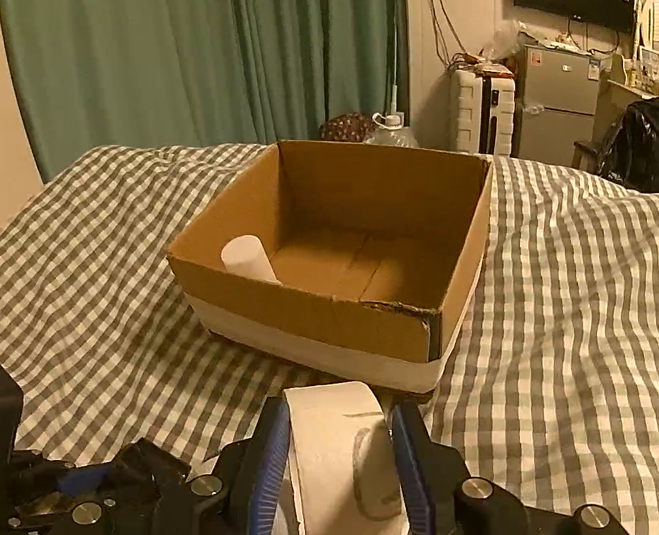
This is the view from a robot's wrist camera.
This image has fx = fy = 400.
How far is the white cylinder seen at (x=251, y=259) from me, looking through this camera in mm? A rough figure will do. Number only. 293
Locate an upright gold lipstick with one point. Not found.
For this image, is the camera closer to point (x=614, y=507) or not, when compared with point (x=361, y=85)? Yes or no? Yes.
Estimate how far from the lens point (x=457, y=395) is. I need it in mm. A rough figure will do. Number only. 278
